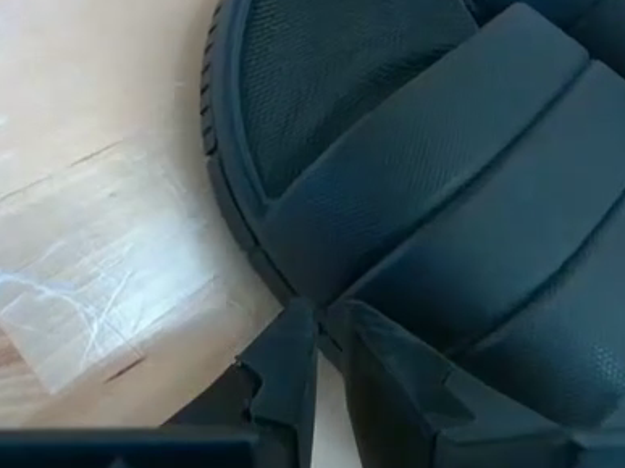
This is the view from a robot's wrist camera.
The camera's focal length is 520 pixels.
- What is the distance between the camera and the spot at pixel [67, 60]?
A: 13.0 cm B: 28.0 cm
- A
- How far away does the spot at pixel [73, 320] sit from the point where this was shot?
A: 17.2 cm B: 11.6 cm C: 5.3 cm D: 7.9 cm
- B
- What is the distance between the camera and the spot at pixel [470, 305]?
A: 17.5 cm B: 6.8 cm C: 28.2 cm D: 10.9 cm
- D
